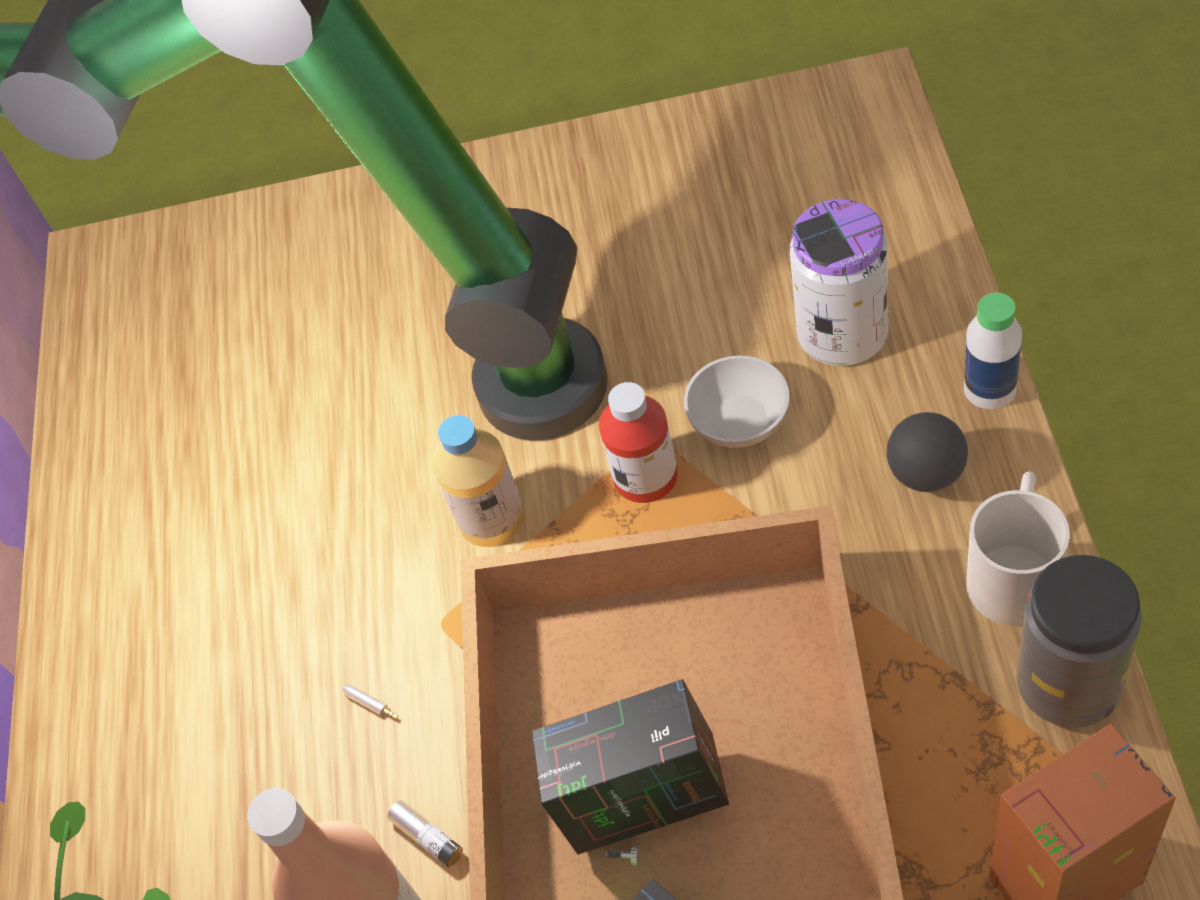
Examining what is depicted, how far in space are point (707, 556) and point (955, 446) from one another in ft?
0.73

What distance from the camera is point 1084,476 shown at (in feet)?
6.89

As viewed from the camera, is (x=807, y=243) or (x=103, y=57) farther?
(x=807, y=243)

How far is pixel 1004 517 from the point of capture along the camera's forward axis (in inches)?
50.11

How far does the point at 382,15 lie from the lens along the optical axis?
2.83 metres

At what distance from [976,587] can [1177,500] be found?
91.3cm

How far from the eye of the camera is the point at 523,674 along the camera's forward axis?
1.31 meters

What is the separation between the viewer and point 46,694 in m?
1.38

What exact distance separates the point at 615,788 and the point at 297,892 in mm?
251

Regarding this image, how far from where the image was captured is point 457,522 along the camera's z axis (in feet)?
4.52

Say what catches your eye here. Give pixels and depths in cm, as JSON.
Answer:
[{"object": "ball", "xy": [927, 452], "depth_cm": 130.5}, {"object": "box", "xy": [628, 767], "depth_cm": 115.2}]

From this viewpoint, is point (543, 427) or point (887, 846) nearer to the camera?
point (887, 846)

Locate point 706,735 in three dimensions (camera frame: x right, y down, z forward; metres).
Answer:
(0.080, 0.214, 1.203)

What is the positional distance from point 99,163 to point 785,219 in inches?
62.48

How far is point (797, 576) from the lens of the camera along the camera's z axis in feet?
4.35

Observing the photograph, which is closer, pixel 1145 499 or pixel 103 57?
pixel 103 57

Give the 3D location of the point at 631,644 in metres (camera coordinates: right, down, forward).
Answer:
(0.026, 0.159, 1.314)

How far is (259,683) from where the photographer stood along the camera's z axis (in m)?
1.35
